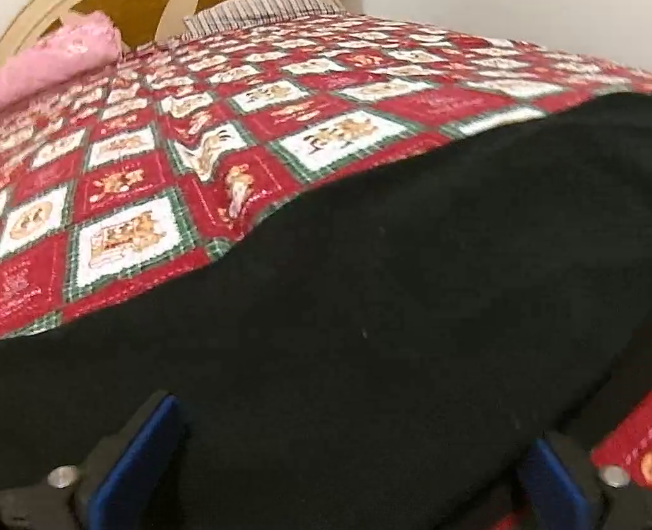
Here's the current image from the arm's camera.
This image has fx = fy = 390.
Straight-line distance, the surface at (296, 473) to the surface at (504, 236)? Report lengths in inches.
4.4 in

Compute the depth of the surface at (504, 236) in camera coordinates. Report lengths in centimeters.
13.7 cm

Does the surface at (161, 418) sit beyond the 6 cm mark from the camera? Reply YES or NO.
YES

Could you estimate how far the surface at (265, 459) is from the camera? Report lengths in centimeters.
9.9 cm

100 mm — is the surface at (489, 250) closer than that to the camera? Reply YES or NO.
NO

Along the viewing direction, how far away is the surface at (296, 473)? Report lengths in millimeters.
95 mm

